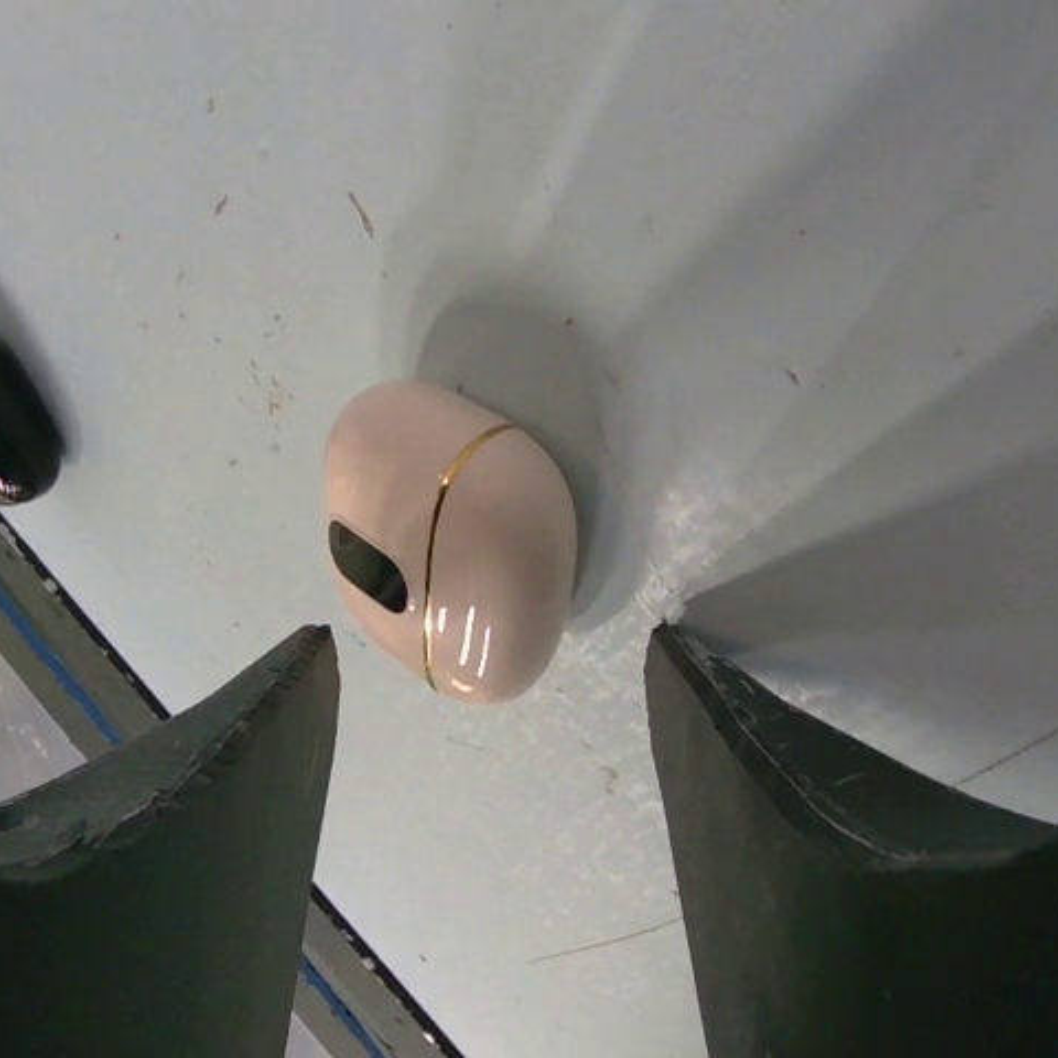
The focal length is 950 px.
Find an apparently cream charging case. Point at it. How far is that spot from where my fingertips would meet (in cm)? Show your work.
Where the fingertips would meet: at (493, 642), depth ≈ 14.9 cm
Apparently cream charging case: at (452, 541), depth ≈ 13.5 cm
Ahead = object depth - fingertip depth = 13.5 - 14.9 = -1.4 cm
Right of the fingertips ≈ -0.6 cm
Down from the fingertips ≈ -1.6 cm
Total distance = sqrt(ahead^2 + right^2 + down^2) = sqrt((-1.4)^2 + (-0.6)^2 + (-1.6)^2) = 2.2 cm
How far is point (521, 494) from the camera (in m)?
0.135
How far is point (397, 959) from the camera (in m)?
0.311
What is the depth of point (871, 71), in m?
0.091
